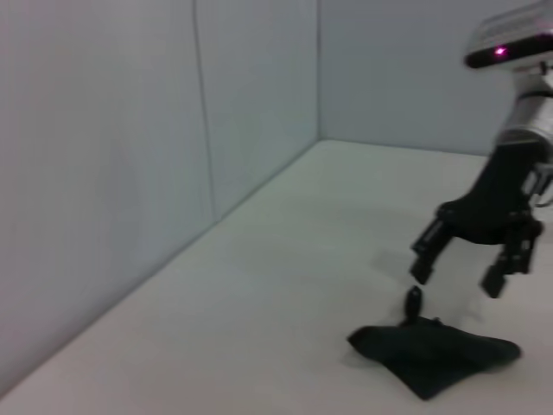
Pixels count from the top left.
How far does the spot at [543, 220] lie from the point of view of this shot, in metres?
0.749 m.

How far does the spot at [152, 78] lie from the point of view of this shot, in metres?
0.600 m.

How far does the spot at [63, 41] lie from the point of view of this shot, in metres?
0.486 m.

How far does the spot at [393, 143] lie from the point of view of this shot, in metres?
1.027 m.

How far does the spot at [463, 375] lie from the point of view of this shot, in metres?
0.487 m.

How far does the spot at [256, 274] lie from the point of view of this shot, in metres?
0.654 m.

